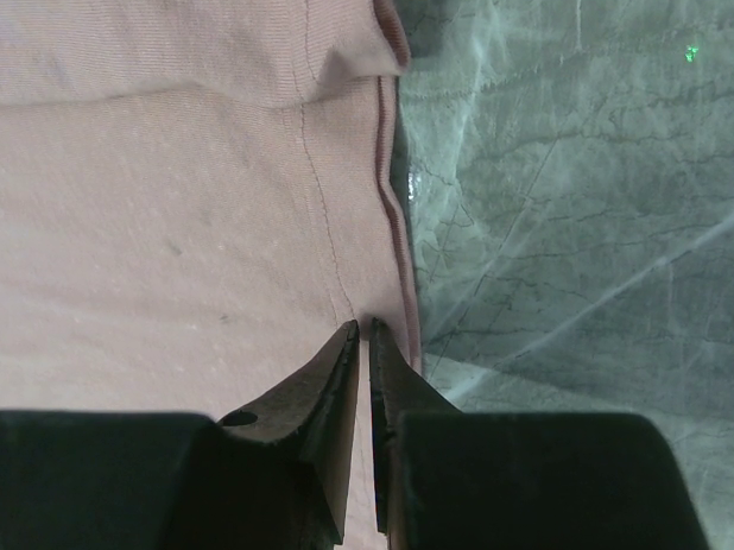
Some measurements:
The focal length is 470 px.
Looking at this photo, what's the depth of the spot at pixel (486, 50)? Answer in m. 0.099 meters.
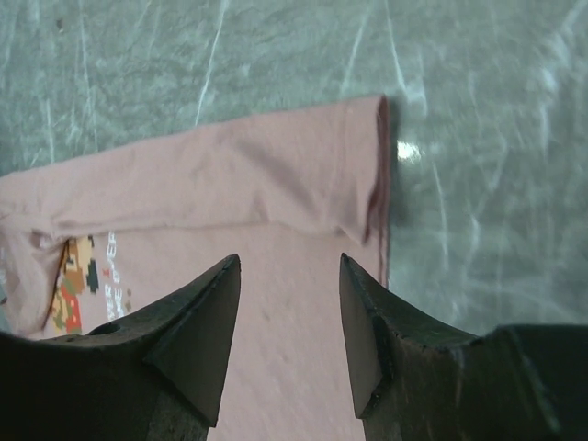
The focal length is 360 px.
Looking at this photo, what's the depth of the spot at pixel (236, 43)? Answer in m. 0.247 meters.
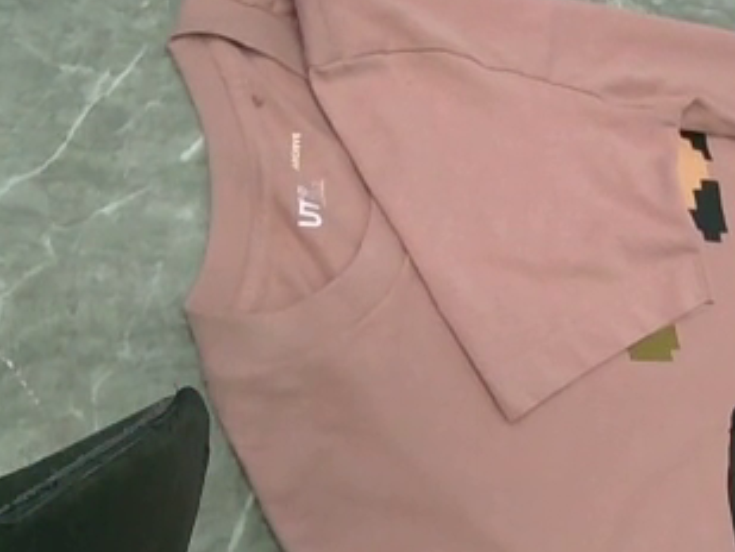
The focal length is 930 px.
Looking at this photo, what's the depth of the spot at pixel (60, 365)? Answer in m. 0.378 meters.
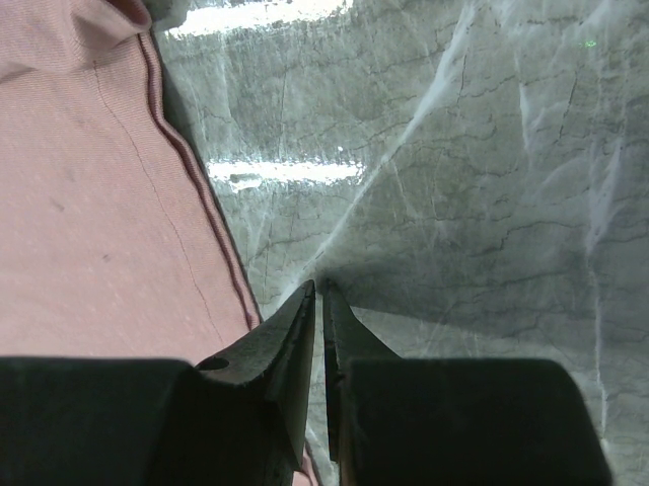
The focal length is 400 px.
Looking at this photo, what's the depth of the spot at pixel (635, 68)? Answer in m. 0.085 meters.
